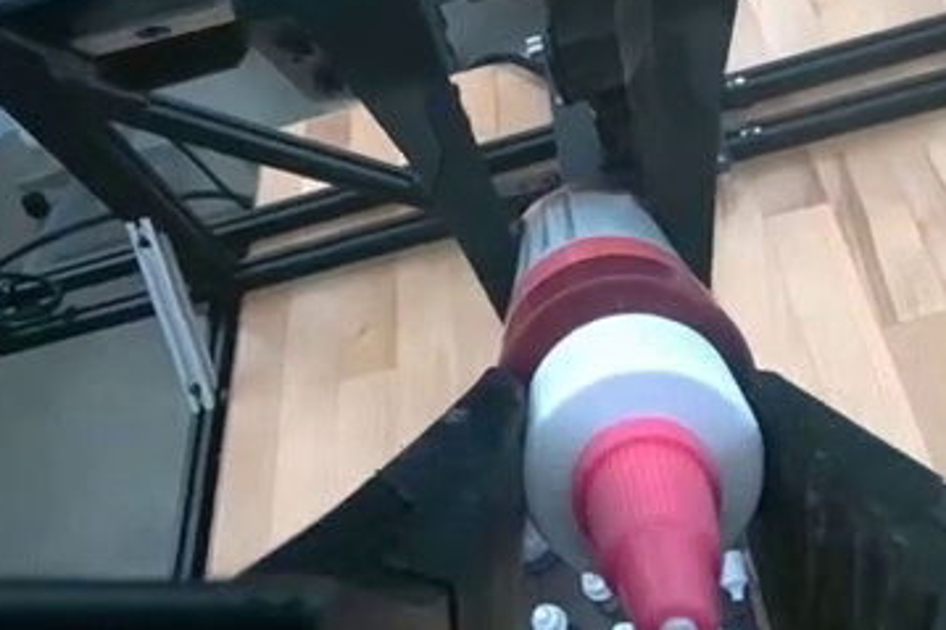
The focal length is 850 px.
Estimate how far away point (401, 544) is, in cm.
6.5
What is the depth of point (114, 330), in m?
0.76
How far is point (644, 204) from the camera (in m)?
0.15
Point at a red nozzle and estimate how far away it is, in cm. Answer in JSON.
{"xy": [646, 483], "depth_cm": 8.5}
